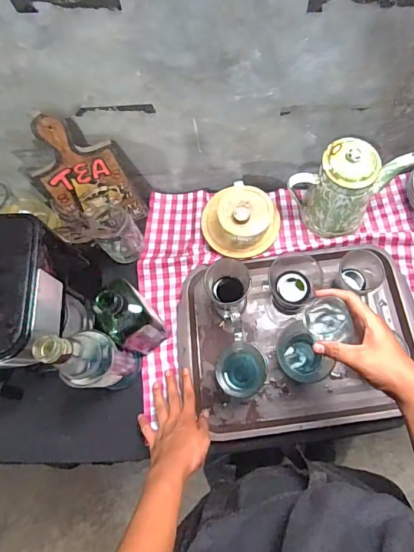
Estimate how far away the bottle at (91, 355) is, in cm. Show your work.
Edges: (34, 359), (138, 359)
Actual span ≈ 15.1 cm
Span in pixels = 138 - 34 = 104 px
Focal length ≈ 380 px
Distance from the camera = focal length * actual span / span in pixels = 380 * 15.1 / 104 = 55.2 cm
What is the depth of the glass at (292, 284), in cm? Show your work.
Edges: (295, 254), (295, 313)
Actual span ≈ 10.8 cm
Span in pixels = 313 - 254 = 59 px
Distance from the camera = focal length * actual span / span in pixels = 380 * 10.8 / 59 = 69.6 cm
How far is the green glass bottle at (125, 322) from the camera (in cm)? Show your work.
Edges: (101, 290), (153, 350)
Actual span ≈ 12.8 cm
Span in pixels = sqrt((153 - 101)^2 + (350 - 290)^2) = 79 px
Distance from the camera = focal length * actual span / span in pixels = 380 * 12.8 / 79 = 61.6 cm
